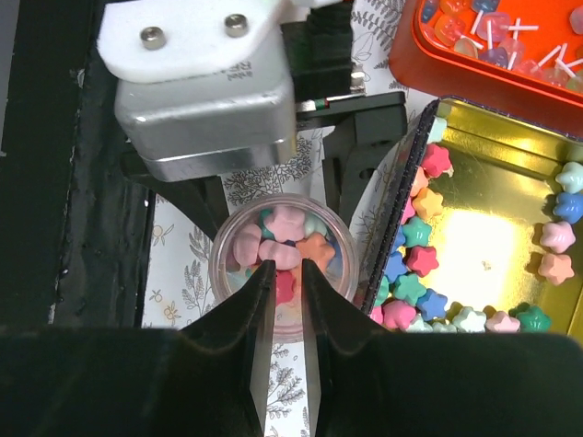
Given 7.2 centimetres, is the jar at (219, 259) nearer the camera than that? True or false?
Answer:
false
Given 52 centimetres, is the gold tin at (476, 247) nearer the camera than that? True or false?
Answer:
true
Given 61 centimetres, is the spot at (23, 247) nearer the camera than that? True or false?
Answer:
true
